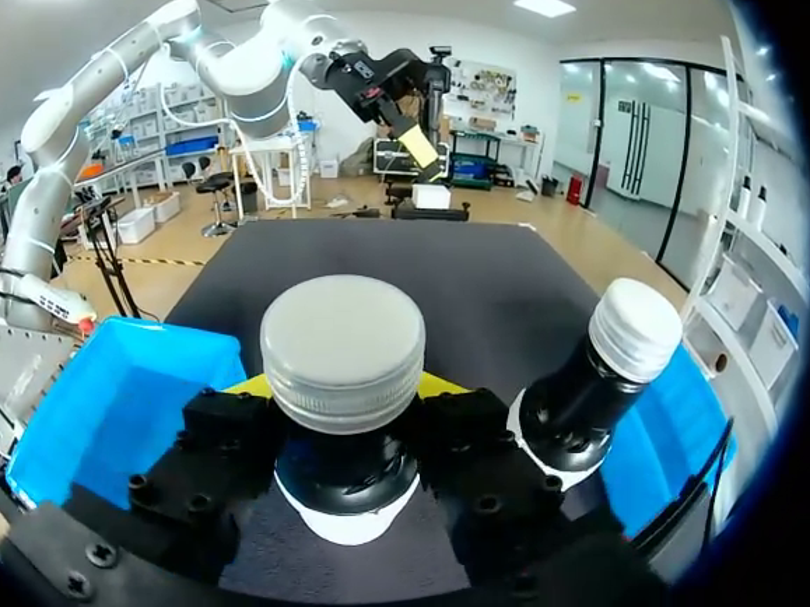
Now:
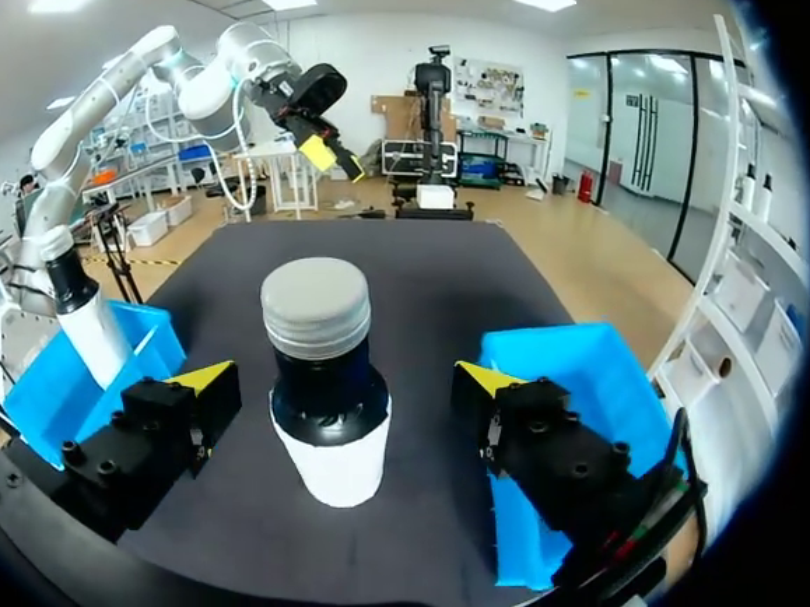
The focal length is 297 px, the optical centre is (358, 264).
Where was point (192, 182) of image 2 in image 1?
[181, 177]
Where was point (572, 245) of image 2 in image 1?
[565, 247]
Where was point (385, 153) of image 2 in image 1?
[377, 151]
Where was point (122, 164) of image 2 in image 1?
[108, 158]
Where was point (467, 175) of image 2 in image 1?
[459, 175]
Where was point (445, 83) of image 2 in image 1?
[445, 83]
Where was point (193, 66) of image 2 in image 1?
[218, 42]
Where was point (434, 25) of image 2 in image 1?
[426, 26]
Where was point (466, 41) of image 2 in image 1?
[460, 42]
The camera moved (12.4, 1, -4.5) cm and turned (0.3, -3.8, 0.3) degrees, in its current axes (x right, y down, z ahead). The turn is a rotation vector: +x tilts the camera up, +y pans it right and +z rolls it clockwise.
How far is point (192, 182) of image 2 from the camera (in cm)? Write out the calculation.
Same point in image 1: (181, 177)
Lens distortion: too large to triangulate
Estimated depth ≈ 397.6 cm
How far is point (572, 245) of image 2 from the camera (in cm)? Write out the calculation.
Same point in image 1: (565, 247)
Lens distortion: too large to triangulate
Estimated depth ≈ 220.3 cm
